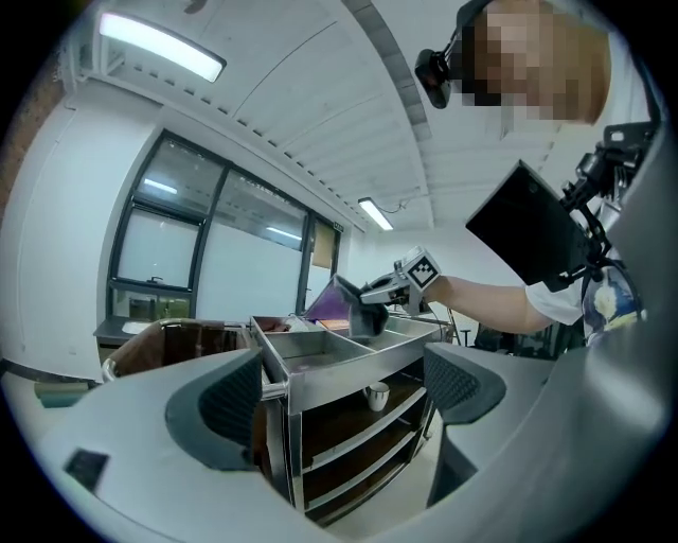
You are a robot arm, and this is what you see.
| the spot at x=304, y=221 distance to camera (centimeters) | 291 |
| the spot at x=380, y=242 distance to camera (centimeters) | 396 |
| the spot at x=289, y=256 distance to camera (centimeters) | 265 |
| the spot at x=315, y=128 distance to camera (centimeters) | 145 |
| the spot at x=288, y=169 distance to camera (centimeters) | 198 |
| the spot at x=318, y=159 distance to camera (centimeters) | 198 |
